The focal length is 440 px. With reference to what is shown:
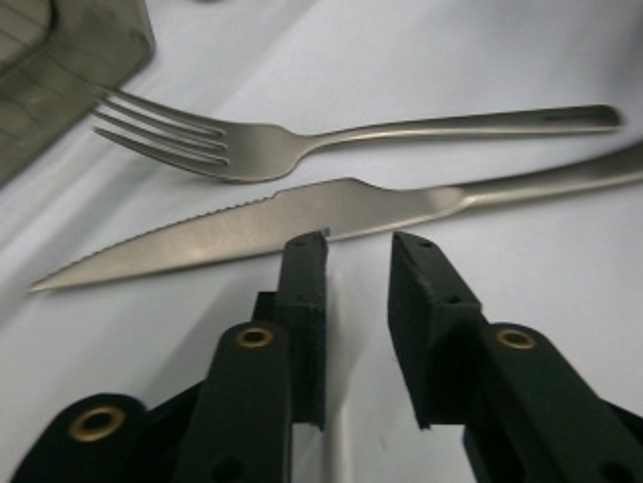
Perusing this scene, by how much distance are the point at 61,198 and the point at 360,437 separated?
114 mm

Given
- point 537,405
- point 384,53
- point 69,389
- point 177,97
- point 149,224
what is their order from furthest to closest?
1. point 384,53
2. point 177,97
3. point 149,224
4. point 69,389
5. point 537,405

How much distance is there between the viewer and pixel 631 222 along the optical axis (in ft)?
0.515

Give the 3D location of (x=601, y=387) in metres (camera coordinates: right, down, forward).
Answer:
(0.084, 0.044, 0.130)

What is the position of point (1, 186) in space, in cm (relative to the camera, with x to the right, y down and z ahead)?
(-9.5, -1.6, 12.8)

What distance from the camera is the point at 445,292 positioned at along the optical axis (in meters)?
0.077

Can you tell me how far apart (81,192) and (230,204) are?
0.152 ft

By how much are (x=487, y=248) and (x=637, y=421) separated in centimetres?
8.7

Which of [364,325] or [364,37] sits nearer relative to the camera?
[364,325]

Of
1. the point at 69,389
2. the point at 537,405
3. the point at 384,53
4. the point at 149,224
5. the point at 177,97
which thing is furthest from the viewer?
the point at 384,53

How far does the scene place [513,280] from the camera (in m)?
0.142

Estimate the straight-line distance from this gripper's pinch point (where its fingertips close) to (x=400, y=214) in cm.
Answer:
3.9

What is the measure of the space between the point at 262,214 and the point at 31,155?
0.072 metres

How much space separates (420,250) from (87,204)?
0.104 m

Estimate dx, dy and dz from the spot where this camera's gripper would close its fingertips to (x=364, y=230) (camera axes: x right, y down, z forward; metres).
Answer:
(0.005, -0.011, 0.027)

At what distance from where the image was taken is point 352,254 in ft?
0.455

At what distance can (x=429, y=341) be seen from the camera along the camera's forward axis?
0.250ft

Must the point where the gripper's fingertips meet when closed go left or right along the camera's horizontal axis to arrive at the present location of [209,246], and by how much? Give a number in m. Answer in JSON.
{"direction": "left", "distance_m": 0.043}

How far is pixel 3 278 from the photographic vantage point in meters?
0.123

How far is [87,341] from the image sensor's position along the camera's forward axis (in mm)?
119

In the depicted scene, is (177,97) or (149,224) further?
(177,97)

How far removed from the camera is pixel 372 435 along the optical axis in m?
0.117

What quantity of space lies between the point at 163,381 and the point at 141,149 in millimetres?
74

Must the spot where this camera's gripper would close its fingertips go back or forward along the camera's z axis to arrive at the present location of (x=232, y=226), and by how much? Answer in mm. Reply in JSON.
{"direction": "forward", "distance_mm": 23}

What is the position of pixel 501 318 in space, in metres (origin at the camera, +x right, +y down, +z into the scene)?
(0.056, 0.024, 0.136)

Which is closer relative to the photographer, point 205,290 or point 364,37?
point 205,290

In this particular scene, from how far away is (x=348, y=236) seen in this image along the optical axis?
0.139m
